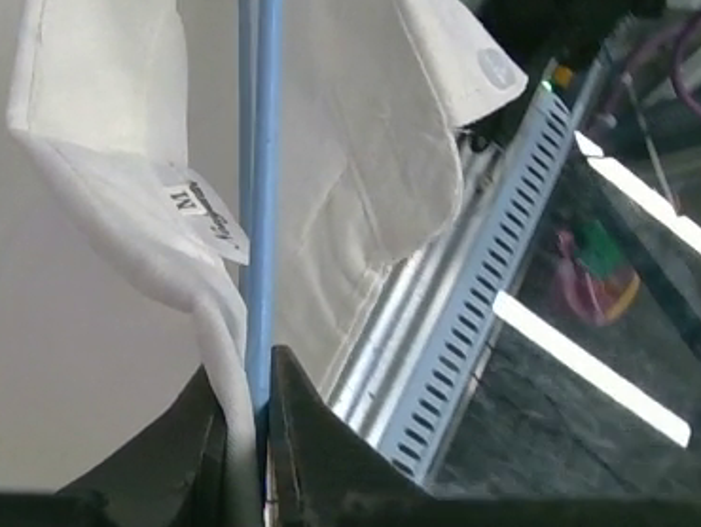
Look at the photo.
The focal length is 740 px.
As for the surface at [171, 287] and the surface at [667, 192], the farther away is the surface at [667, 192].
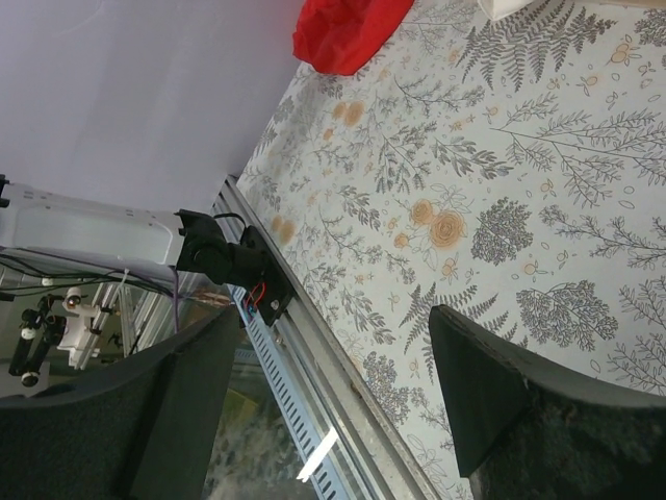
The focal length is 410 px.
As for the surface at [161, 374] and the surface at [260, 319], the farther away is the surface at [260, 319].
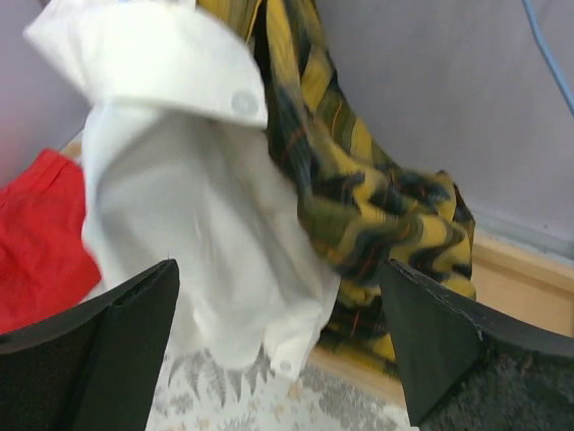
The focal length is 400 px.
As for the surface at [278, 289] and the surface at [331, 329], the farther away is the surface at [331, 329].
